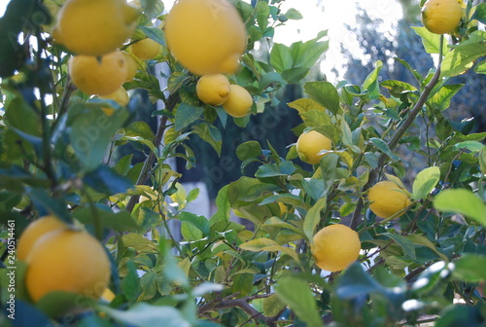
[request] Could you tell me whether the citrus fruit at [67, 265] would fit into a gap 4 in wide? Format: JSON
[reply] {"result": true}
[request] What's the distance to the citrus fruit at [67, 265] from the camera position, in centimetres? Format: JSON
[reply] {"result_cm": 67.5}
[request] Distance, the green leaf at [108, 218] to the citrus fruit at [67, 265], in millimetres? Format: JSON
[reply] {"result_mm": 128}
